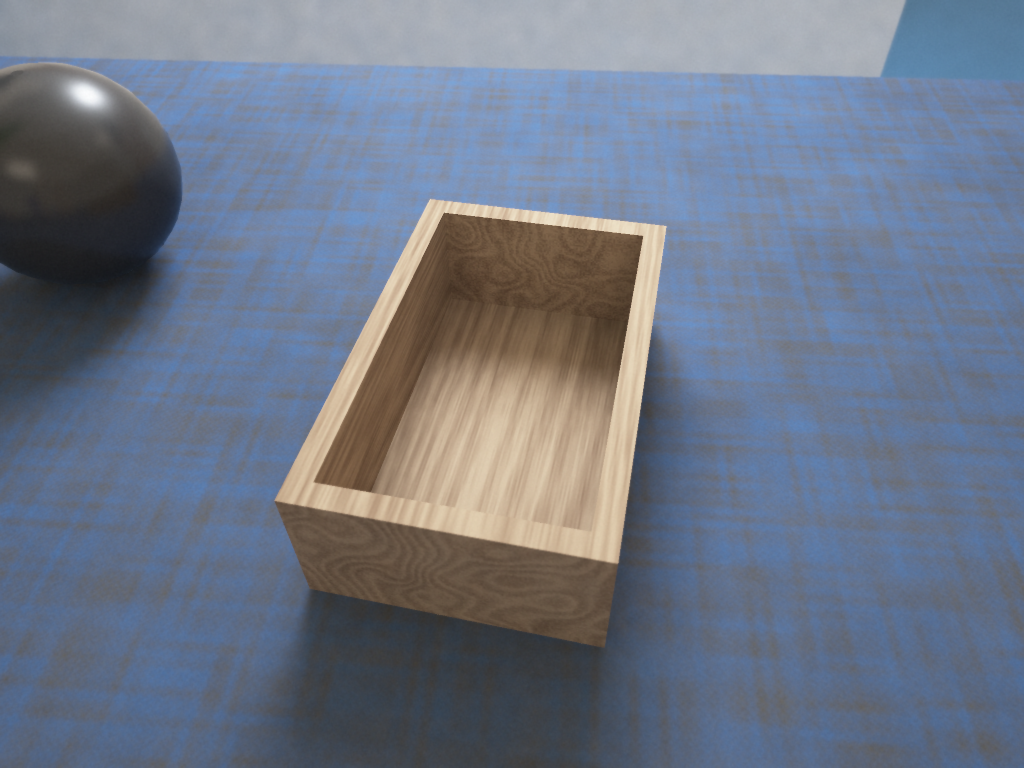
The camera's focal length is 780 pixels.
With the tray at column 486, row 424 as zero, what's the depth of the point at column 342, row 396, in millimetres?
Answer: -36 mm
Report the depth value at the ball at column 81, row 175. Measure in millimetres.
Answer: 219 mm
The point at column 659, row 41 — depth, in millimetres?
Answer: 653 mm
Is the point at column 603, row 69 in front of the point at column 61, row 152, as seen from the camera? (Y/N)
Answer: N
